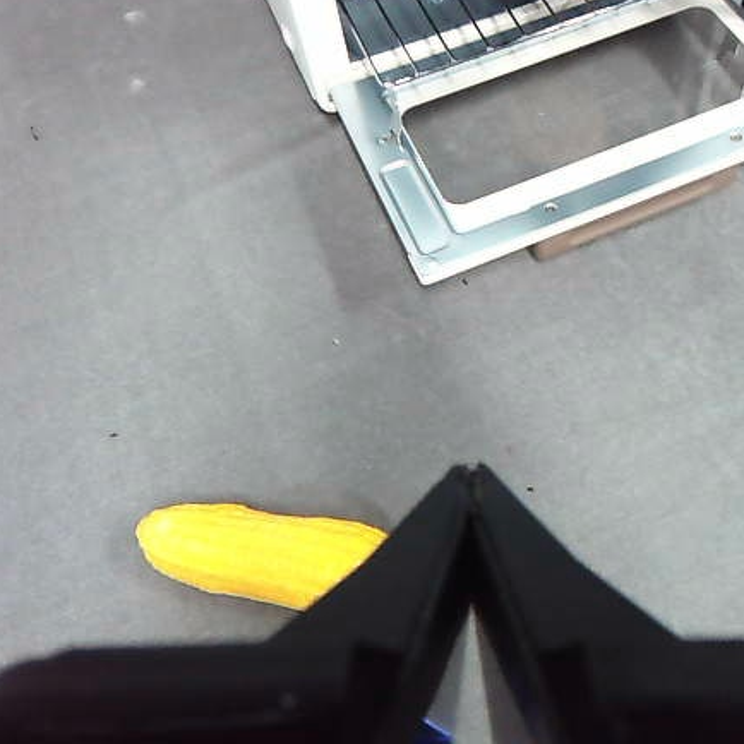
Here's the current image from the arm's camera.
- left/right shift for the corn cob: 9.9 cm to the left
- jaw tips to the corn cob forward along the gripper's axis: 20.3 cm
